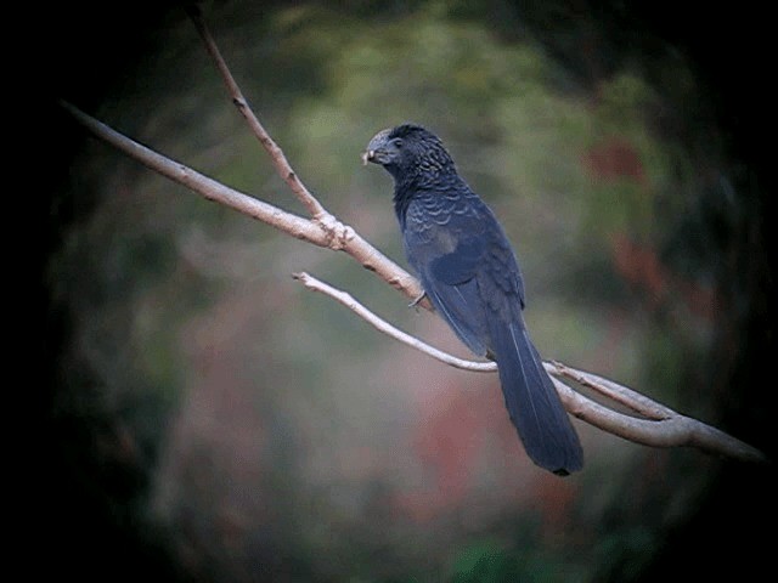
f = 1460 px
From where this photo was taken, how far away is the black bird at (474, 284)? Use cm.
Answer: 119.5 centimeters
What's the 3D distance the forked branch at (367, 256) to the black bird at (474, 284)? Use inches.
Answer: 4.4 inches
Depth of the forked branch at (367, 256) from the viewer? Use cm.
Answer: 112.9 centimeters
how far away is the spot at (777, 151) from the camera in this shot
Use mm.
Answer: 1117 millimeters
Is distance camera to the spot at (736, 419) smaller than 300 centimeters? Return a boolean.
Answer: true
